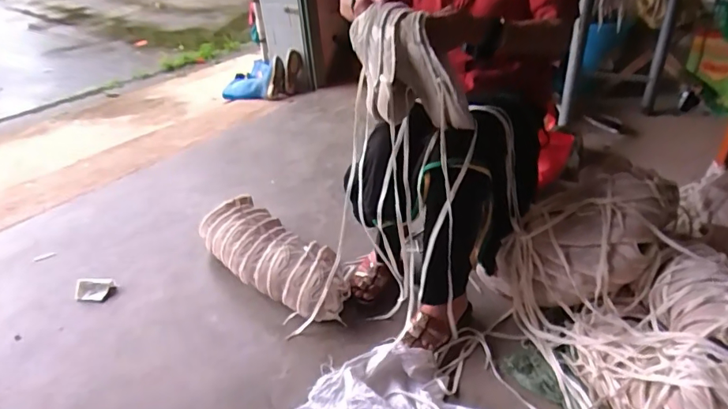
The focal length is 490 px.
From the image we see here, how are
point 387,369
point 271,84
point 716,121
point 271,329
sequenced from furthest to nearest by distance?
point 271,84, point 716,121, point 271,329, point 387,369

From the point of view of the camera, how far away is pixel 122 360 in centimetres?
111.1

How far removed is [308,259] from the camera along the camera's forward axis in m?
1.206

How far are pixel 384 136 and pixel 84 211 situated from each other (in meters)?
1.169

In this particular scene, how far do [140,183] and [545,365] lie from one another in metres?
1.469

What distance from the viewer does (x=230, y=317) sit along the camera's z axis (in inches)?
48.67

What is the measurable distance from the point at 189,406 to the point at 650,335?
910mm

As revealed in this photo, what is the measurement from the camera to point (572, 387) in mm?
975

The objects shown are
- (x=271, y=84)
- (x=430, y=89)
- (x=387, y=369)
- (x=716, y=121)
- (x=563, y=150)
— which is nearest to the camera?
(x=430, y=89)

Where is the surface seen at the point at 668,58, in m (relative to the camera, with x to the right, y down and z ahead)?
(1.170, -0.560, 1.880)

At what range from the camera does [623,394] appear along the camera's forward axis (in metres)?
0.885

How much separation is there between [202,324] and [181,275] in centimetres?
19.8

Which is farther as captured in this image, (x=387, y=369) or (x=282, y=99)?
(x=282, y=99)

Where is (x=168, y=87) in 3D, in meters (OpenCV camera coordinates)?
(-1.024, -0.614, 2.564)

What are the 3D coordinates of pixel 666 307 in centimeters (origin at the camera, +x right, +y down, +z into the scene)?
(56.1, 19.2, 91.0)

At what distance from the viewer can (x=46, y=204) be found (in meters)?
1.659

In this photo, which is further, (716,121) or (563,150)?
(716,121)

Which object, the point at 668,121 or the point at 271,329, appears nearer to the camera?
the point at 271,329

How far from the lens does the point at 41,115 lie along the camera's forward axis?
7.545 feet

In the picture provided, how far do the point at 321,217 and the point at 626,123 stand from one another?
124.8cm

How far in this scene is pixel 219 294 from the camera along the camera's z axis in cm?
130.3

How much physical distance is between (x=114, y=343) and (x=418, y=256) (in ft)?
2.437

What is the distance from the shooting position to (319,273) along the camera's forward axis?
116.5 cm
